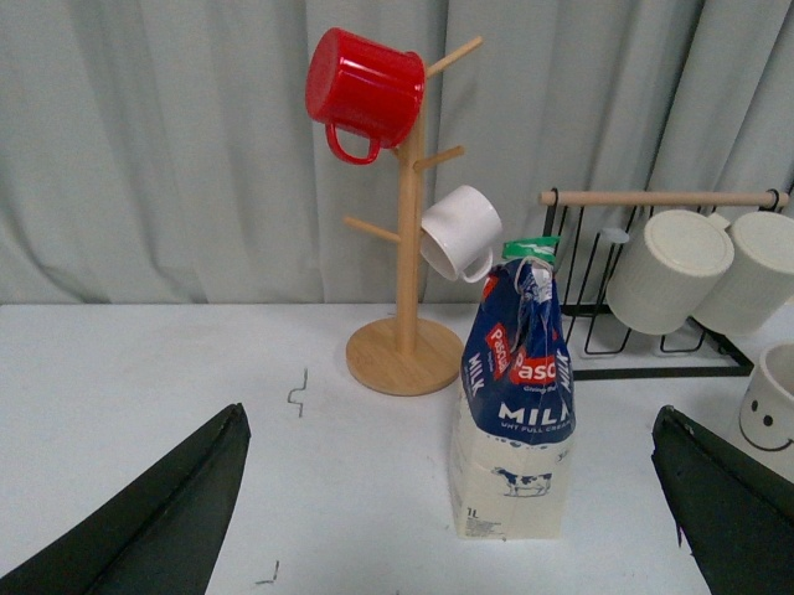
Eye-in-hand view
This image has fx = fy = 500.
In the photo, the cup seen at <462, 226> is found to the right of the gripper.
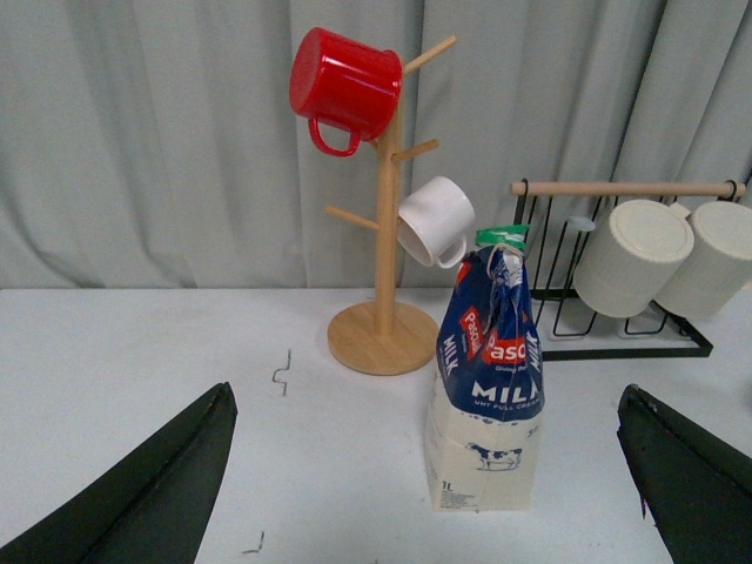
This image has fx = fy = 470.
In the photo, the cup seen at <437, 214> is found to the right of the gripper.
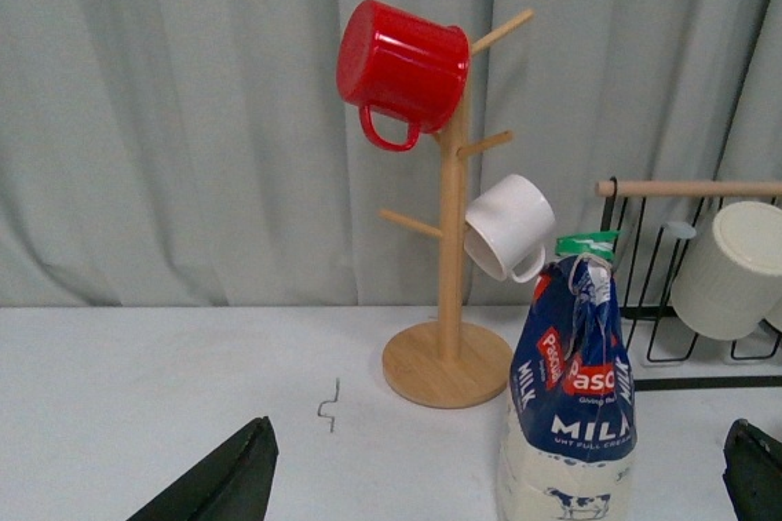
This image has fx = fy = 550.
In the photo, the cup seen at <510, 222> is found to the right of the gripper.
